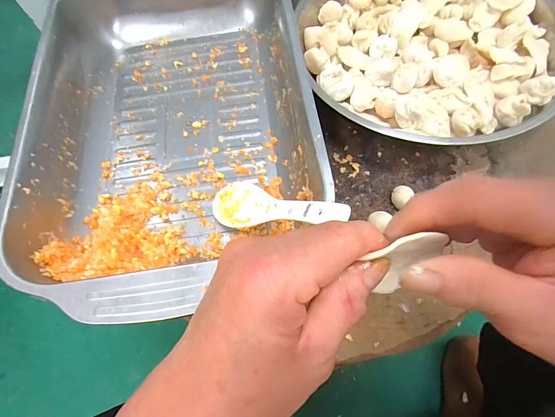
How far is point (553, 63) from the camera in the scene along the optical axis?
33.0cm

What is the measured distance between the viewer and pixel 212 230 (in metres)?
0.294

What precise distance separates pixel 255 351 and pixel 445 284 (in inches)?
3.00

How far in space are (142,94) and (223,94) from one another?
0.306 ft

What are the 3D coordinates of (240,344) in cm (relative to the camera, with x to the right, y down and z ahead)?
(-1.3, 4.8, 11.6)

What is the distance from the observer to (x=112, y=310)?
20.6 centimetres

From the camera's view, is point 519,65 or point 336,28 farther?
point 336,28

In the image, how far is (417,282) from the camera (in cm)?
12.8

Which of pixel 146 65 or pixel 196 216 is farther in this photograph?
pixel 146 65

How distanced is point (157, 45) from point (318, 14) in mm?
196

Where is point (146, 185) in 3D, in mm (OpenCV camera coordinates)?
(-125, -22, 316)

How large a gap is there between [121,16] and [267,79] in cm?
19.1

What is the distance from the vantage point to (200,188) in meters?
0.312

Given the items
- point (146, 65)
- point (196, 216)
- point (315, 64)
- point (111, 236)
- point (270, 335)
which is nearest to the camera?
point (270, 335)

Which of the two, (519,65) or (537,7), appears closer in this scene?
(519,65)

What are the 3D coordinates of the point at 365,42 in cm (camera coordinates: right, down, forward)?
(9.3, -17.5, 34.7)

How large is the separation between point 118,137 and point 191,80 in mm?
103

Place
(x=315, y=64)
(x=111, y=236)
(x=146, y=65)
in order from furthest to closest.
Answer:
(x=146, y=65) → (x=315, y=64) → (x=111, y=236)

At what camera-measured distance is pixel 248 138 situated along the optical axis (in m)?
0.334

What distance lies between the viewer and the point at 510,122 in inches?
11.79

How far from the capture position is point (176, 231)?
0.954 feet

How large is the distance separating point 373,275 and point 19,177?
272 mm

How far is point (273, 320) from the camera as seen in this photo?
0.114 metres
